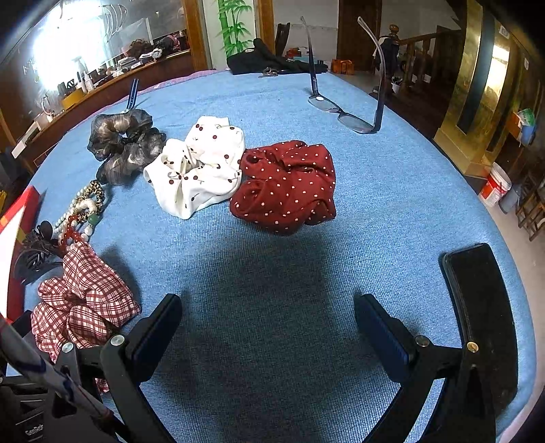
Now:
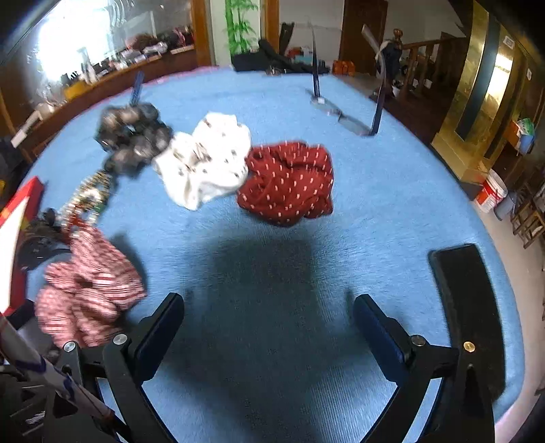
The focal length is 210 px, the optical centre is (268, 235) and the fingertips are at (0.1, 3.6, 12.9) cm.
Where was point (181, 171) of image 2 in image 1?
[171, 178]
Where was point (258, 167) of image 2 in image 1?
[253, 171]
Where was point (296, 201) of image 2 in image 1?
[294, 207]
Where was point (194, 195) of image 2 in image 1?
[186, 203]
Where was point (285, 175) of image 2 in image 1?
[282, 178]
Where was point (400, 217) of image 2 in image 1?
[407, 219]
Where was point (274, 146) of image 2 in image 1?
[270, 148]
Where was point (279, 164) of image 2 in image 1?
[276, 167]
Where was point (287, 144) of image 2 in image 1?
[285, 146]
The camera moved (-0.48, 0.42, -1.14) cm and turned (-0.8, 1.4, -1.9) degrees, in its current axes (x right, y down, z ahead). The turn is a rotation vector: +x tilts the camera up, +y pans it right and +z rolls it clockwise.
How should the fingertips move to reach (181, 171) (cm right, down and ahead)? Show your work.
In image 1: (171, 178)
Lens distortion: too large to triangulate
Estimated depth ≈ 14.2 cm
Right of the camera ≈ -6.5 cm
Down from the camera ≈ -4.8 cm
From the fingertips = (right, down, depth) - fingertips = (-6.5, -4.8, 14.2) - (0.1, 3.6, 12.9) = (-6.6, -8.4, 1.3) cm
Between the fingers? no
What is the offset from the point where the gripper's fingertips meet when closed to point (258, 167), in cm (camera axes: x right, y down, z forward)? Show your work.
In image 1: (253, 171)
Lens distortion: small
With the camera's turn undone = (253, 171) rotated by (0.8, -1.4, 1.9) degrees = (250, 167)
Disparity in x = 250 - 258 = -8 px, too small to triangulate
Estimated depth ≈ 14.8 cm
Right of the camera ≈ -0.7 cm
Down from the camera ≈ -5.0 cm
From the fingertips = (right, down, depth) - fingertips = (-0.7, -5.0, 14.8) - (0.1, 3.6, 12.9) = (-0.8, -8.6, 1.9) cm
Between the fingers? no
